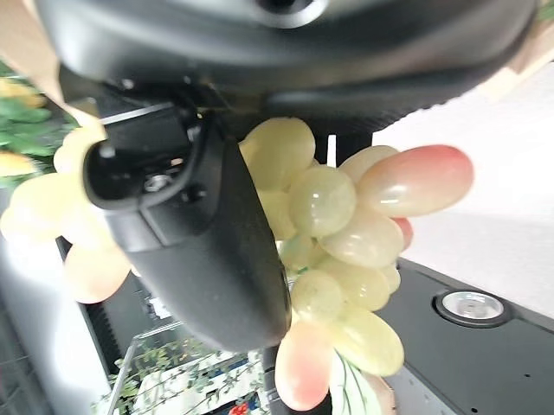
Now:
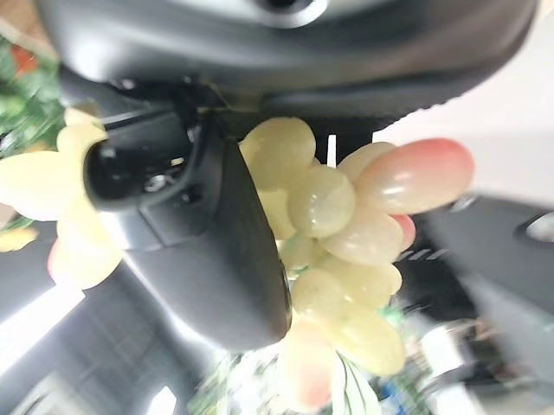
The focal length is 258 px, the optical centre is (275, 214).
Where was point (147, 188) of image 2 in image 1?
on the gripper
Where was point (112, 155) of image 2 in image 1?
on the gripper
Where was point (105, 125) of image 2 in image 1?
on the gripper
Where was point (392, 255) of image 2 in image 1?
on the gripper
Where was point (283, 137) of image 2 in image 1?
moved
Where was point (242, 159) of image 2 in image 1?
on the gripper
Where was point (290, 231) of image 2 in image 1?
moved
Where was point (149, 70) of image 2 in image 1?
on the gripper
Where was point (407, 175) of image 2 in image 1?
moved
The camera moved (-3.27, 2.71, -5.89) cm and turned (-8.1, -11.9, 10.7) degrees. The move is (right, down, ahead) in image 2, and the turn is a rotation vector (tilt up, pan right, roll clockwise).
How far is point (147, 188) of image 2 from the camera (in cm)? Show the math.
Match in image 1: it moves with the camera, so can't triangulate
Estimated depth ≈ 5.4 cm
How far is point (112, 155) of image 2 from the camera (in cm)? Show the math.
Match in image 1: it moves with the camera, so can't triangulate
Estimated depth ≈ 5.7 cm
